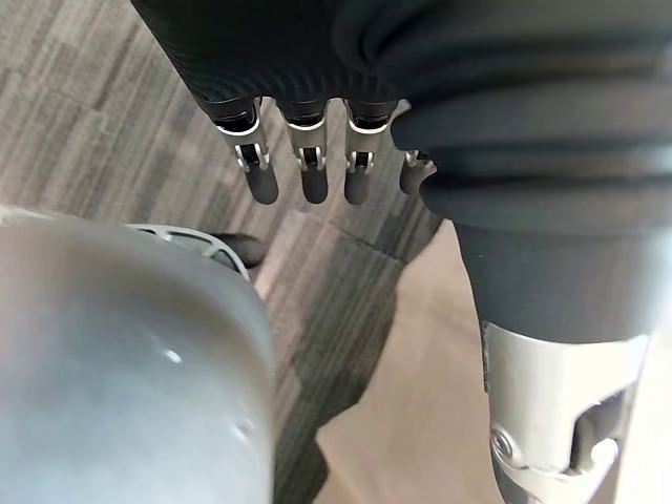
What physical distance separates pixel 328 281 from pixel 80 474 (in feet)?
1.657

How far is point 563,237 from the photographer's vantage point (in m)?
0.052

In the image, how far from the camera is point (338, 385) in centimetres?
64.0

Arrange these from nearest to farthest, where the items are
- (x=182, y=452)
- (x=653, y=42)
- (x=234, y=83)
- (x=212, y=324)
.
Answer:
(x=653, y=42), (x=234, y=83), (x=182, y=452), (x=212, y=324)

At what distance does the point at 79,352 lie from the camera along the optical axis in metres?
0.115

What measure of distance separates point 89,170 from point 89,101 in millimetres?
105

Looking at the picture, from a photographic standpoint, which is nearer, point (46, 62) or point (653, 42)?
point (653, 42)

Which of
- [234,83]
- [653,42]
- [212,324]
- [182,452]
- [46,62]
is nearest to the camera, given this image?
[653,42]

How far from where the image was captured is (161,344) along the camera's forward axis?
0.138 meters

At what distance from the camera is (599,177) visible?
0.048m

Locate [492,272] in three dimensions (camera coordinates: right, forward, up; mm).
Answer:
(29, 62, -2)

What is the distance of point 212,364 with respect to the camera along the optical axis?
14.9 cm

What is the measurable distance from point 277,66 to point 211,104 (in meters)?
0.039

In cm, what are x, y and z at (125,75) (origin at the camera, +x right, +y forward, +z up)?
(-34.1, 49.3, 29.0)

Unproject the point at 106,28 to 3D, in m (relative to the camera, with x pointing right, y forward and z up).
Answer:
(-0.364, 0.481, 0.355)

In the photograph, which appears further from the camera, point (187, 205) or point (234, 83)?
point (187, 205)

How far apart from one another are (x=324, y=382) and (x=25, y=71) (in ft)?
2.329

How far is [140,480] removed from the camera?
10.4cm

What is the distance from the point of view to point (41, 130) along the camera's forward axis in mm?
485

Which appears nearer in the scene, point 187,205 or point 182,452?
point 182,452

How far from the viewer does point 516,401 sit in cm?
6.9

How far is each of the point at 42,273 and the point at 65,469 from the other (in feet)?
0.255

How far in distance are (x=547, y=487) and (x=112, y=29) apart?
70.3cm
